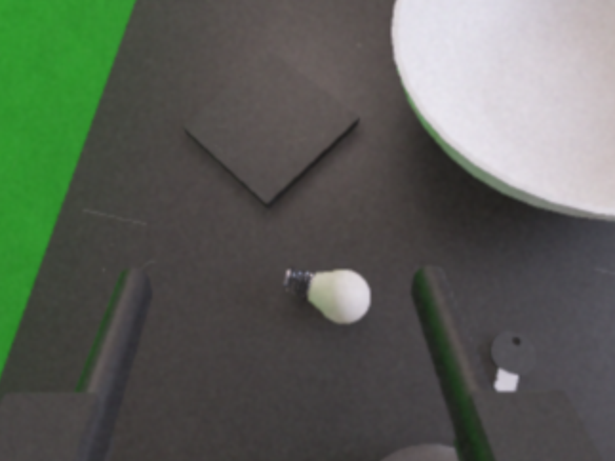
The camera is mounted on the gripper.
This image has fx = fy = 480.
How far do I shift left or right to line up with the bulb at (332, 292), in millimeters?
right 27
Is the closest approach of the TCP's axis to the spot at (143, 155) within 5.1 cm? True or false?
false
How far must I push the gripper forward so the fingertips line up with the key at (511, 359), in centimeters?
5.6
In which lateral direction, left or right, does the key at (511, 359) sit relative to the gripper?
right
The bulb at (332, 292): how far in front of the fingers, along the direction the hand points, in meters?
0.075
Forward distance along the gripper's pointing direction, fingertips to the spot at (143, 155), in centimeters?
17.9
